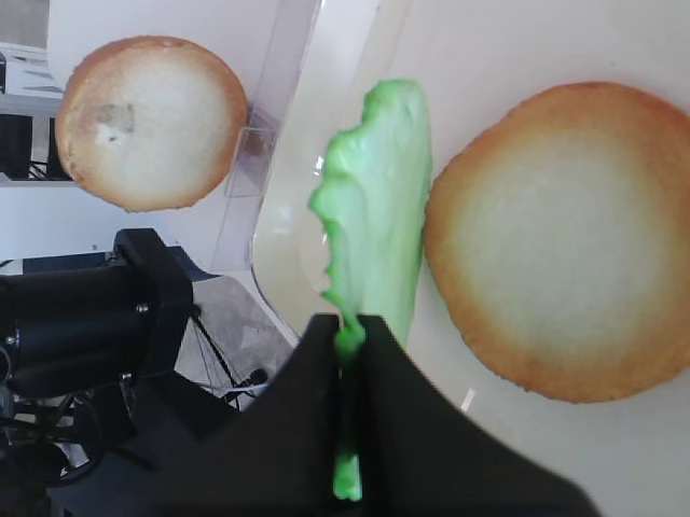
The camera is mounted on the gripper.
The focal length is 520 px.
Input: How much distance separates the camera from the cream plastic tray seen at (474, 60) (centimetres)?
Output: 20.0
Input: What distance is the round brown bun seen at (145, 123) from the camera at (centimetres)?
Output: 26.3
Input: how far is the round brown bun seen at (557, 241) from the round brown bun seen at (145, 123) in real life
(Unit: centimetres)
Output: 20.2
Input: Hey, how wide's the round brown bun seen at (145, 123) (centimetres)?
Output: 8.8
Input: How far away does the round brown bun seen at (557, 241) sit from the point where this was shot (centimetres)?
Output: 16.7
